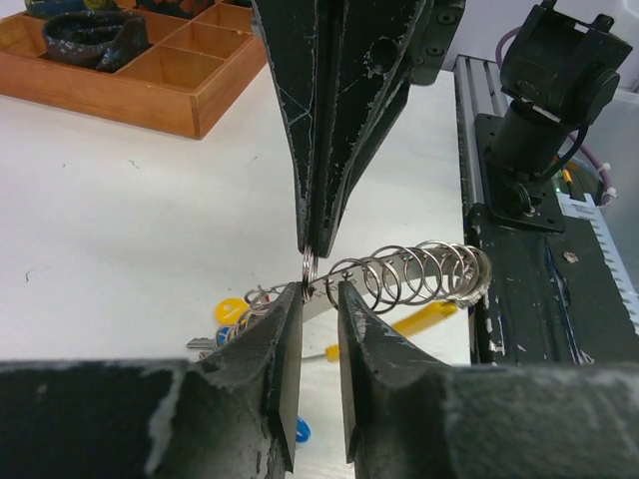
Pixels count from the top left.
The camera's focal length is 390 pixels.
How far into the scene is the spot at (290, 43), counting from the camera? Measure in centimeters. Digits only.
10.6
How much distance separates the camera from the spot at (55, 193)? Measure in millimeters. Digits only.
321
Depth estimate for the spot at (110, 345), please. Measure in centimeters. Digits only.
23.8
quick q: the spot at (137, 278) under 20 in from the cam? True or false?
true
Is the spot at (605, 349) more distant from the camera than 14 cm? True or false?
true
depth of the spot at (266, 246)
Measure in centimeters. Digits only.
30.7
